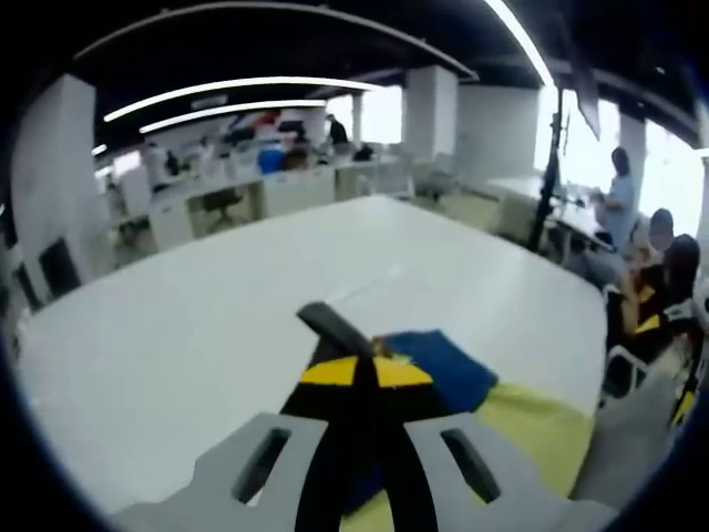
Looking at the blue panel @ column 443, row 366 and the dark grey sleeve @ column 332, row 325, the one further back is the blue panel.
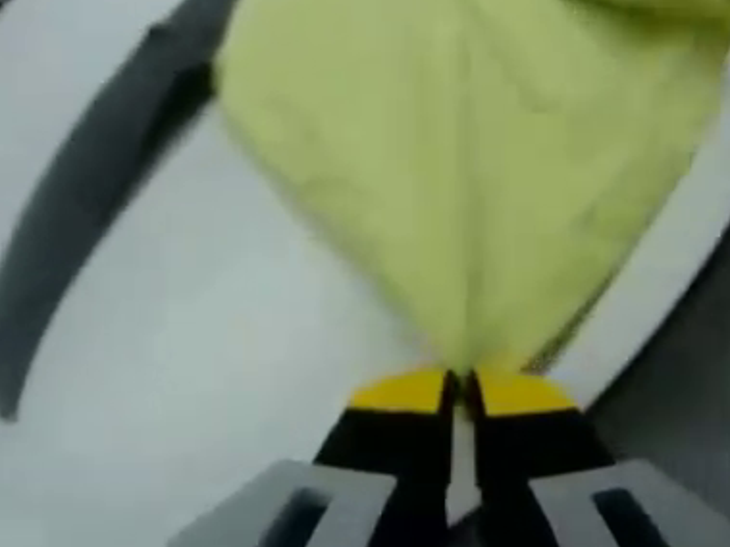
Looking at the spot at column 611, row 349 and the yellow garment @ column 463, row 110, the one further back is the yellow garment @ column 463, row 110.
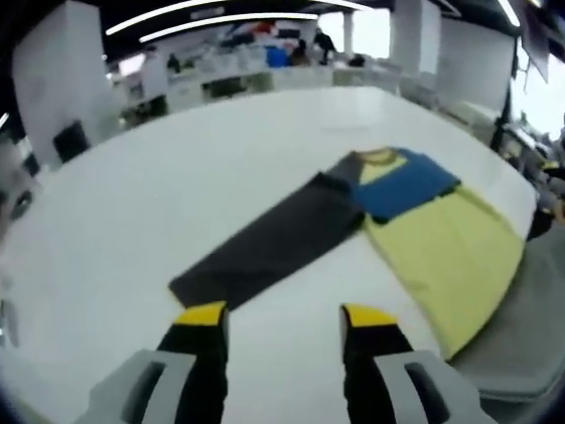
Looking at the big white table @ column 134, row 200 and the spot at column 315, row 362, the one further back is the big white table @ column 134, row 200.
